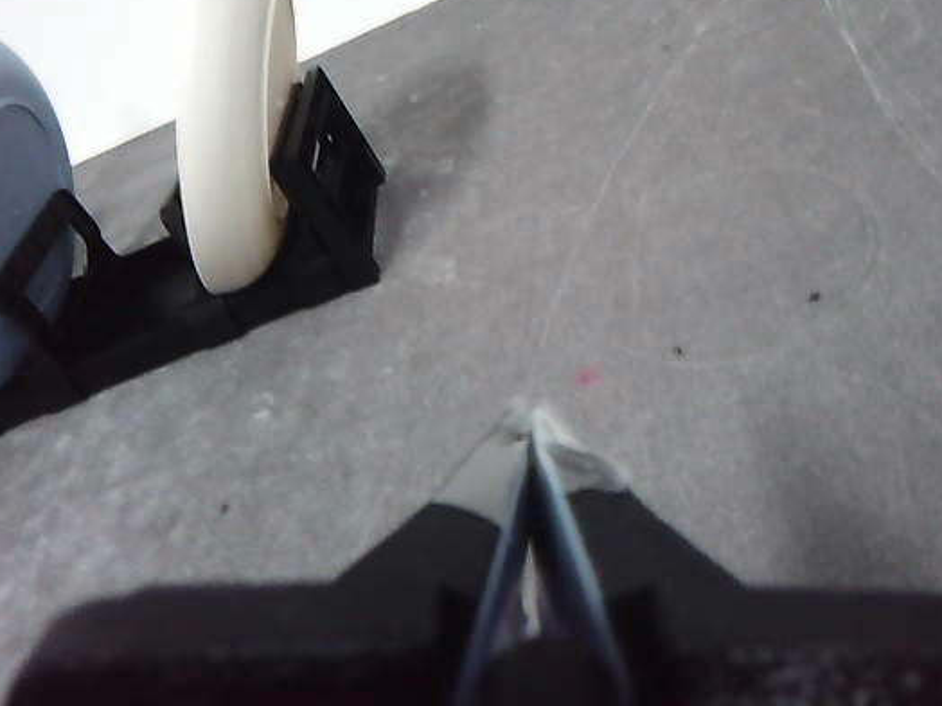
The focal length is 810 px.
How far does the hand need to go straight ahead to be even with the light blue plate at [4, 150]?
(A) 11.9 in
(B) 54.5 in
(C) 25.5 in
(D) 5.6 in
A
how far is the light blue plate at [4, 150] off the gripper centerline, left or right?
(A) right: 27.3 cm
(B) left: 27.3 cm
B
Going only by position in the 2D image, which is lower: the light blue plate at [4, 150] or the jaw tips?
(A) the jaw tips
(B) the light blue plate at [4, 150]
A
